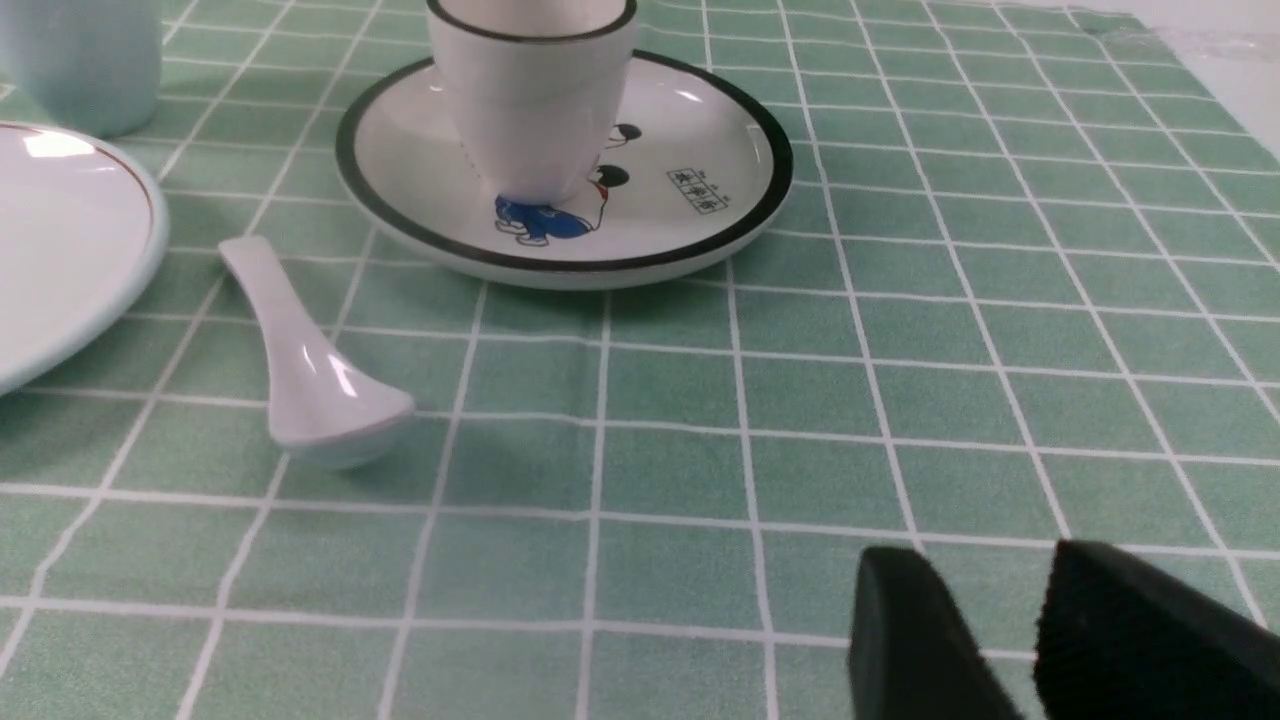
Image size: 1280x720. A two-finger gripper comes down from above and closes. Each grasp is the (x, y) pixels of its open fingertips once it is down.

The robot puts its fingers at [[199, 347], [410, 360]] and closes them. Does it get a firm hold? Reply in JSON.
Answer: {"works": true}

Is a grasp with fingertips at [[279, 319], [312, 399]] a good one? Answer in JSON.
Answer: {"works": false, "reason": "too_narrow"}

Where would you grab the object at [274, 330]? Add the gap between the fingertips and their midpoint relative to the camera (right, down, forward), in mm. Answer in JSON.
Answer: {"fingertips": [[229, 382], [356, 334]], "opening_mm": 44, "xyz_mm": [-123, -6, 308]}

